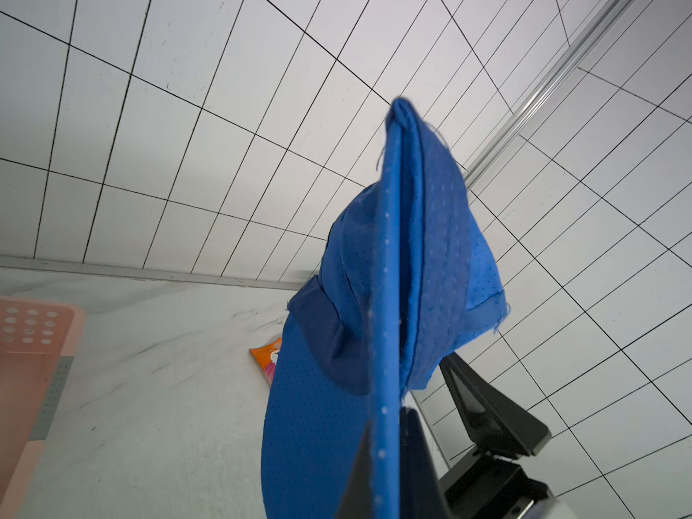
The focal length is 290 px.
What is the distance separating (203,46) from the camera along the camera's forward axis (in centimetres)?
37.3

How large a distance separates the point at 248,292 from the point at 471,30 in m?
0.641

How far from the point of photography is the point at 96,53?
341 mm

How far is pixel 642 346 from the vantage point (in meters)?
0.468

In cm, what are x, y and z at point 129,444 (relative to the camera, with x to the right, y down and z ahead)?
(-26.1, 21.1, 38.5)

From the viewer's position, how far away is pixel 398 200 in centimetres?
8.1

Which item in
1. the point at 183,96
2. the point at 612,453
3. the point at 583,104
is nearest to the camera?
the point at 183,96

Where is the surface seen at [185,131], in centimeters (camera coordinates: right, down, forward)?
(-22.0, -16.8, 43.4)

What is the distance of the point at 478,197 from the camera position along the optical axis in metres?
0.737

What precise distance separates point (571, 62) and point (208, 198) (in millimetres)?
805

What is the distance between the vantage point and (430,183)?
8.1cm

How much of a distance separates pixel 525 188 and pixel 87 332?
0.848m

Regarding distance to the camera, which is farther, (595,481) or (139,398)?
(595,481)

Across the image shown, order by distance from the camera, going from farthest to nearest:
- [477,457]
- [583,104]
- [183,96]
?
[583,104], [183,96], [477,457]

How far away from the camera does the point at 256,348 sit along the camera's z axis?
0.566m

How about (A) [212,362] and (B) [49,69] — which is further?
(A) [212,362]

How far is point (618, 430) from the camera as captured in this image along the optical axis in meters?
0.477

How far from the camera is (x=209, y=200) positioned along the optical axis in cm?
52.9

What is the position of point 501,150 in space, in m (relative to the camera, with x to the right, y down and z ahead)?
(0.399, -0.261, 0.705)

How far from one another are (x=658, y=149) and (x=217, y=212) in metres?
0.824

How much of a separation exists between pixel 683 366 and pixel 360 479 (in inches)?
26.93

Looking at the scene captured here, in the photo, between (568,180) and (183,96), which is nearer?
(183,96)

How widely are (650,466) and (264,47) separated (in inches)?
33.94
